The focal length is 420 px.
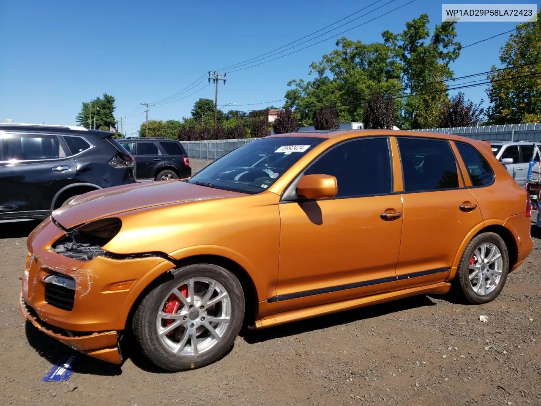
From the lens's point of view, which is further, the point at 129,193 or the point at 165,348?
the point at 129,193

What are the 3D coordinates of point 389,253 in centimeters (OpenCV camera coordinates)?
(103, 43, 366)

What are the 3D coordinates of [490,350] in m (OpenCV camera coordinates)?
(1.79, 1.20, 3.45)

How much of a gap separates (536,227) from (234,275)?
8.35 metres

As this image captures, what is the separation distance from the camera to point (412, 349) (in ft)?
11.2

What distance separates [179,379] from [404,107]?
183 ft

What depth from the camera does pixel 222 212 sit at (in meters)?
3.00

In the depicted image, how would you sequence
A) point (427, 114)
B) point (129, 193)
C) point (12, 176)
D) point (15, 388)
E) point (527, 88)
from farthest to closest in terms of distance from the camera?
1. point (427, 114)
2. point (527, 88)
3. point (12, 176)
4. point (129, 193)
5. point (15, 388)

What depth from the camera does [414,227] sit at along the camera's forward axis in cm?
377

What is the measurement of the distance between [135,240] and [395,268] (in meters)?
2.26

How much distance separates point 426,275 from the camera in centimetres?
395

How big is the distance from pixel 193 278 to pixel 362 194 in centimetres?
160

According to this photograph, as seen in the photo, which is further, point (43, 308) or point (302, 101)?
point (302, 101)

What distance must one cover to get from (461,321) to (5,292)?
4.61 m

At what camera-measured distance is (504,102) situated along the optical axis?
3588 centimetres

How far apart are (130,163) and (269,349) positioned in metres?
5.22

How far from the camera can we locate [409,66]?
53.5 m

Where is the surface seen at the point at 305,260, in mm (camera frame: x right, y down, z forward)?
(271, 440, 3260)

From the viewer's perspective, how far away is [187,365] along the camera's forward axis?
9.57ft

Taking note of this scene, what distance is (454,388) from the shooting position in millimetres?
2902

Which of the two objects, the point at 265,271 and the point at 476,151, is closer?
the point at 265,271

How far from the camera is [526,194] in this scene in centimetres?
470

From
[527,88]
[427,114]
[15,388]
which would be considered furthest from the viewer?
[427,114]
